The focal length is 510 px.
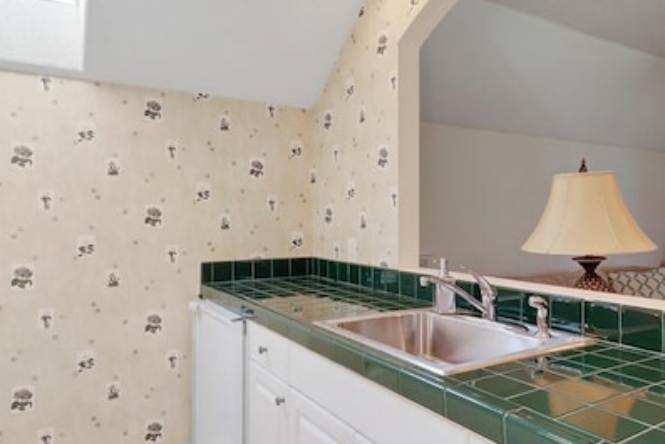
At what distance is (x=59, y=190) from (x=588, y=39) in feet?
9.44

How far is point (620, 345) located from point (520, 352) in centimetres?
29

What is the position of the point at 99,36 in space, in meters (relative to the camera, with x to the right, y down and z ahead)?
(-0.95, -0.76, 2.14)

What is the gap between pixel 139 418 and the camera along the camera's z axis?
243 centimetres

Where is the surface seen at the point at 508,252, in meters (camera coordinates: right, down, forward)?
(1.17, 0.20, 3.32)

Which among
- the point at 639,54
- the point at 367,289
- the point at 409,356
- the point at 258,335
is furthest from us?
the point at 639,54

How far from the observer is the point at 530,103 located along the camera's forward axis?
10.2 ft

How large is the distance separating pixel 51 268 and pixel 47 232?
16 centimetres

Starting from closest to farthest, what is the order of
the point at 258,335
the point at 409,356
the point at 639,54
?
the point at 409,356, the point at 258,335, the point at 639,54

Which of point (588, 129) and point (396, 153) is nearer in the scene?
point (396, 153)

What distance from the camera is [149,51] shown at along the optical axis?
225 centimetres

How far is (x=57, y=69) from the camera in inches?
87.4

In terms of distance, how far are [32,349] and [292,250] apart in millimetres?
1248

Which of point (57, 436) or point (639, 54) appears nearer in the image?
point (57, 436)

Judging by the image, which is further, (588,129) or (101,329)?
(588,129)

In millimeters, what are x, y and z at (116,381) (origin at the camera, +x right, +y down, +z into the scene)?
(-987, 732, 2383)

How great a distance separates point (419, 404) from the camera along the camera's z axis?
3.53 ft

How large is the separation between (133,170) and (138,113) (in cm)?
26

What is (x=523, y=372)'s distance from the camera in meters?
1.08

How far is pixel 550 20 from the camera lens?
265 centimetres

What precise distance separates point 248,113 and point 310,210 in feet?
1.98

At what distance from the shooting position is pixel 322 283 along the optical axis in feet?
8.15

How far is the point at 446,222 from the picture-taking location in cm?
308
